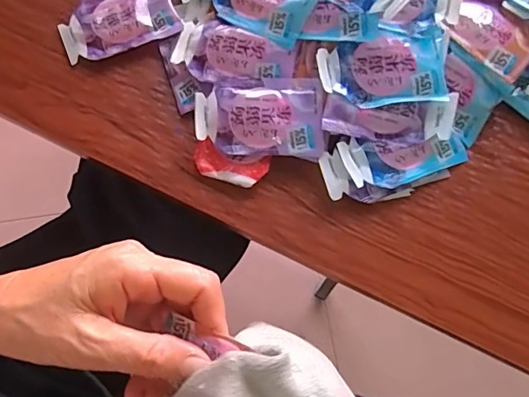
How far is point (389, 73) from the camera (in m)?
0.27
